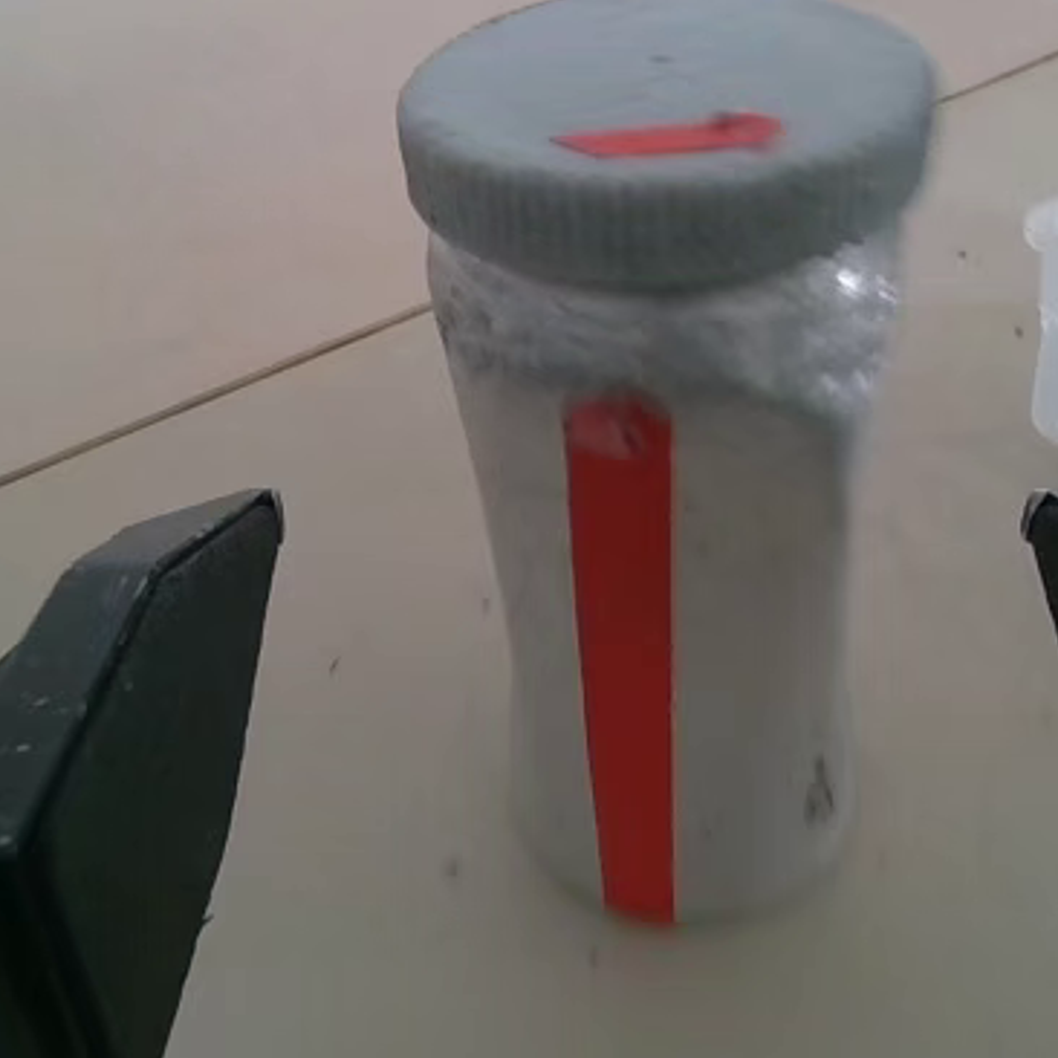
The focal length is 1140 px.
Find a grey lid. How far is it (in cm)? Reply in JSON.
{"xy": [674, 53], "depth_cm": 10.9}
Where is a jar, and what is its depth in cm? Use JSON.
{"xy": [660, 177], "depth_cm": 9.1}
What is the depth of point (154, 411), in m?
0.250
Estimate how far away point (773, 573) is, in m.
0.120
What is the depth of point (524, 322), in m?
0.102
